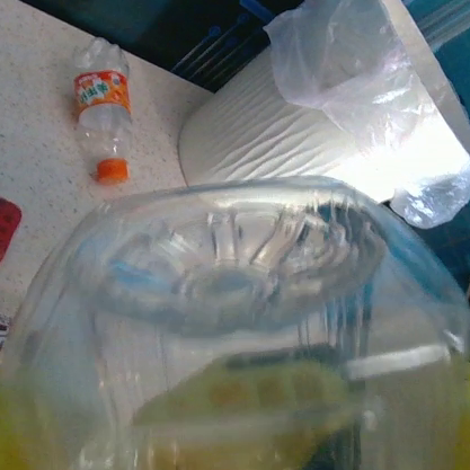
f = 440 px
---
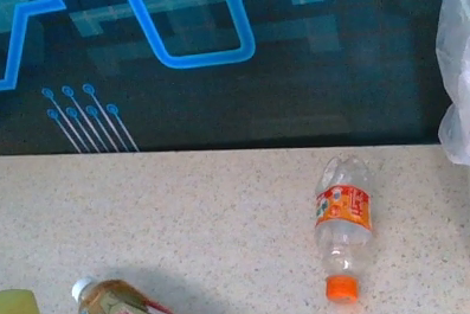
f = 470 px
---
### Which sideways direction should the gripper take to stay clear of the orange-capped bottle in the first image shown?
Right.

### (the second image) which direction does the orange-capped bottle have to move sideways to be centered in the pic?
Left.

